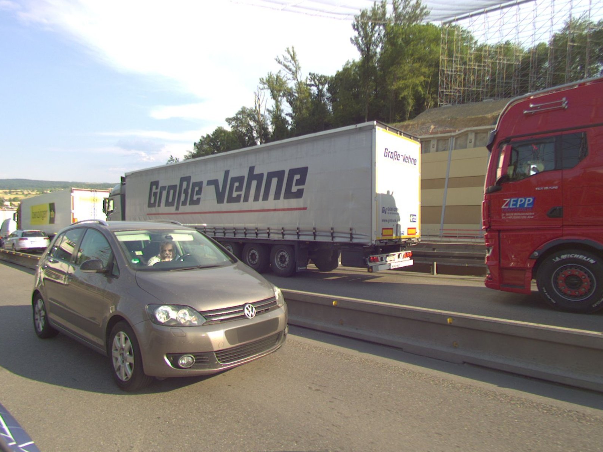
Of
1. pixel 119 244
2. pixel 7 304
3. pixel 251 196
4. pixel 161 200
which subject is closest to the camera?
pixel 119 244

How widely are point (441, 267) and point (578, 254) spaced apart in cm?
600

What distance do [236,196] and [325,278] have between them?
3988mm

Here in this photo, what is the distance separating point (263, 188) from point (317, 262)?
3094 mm

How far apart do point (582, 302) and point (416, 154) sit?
550 centimetres

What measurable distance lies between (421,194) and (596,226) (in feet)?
16.2

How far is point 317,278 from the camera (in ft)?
36.6

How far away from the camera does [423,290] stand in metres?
8.78

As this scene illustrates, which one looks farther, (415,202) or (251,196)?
(251,196)

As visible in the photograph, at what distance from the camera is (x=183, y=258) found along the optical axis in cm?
529

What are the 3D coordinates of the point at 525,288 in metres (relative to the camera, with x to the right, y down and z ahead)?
(3.97, 1.08, 6.73)

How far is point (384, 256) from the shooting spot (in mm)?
9769

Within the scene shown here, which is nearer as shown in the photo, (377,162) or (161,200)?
(377,162)

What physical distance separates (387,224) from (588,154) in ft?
13.7

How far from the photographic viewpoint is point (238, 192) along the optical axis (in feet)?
40.6

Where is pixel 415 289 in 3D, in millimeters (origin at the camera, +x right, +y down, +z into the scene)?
(2622, 1426, 8728)

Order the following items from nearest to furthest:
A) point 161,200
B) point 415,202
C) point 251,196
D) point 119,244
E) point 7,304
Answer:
point 119,244, point 7,304, point 415,202, point 251,196, point 161,200

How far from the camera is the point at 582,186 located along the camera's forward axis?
245 inches

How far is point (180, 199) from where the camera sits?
1460 cm

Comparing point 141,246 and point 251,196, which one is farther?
point 251,196

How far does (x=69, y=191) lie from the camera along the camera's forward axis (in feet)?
75.9

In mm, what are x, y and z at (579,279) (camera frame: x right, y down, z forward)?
(4572, 851, 6276)

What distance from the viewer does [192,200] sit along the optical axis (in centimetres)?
1398
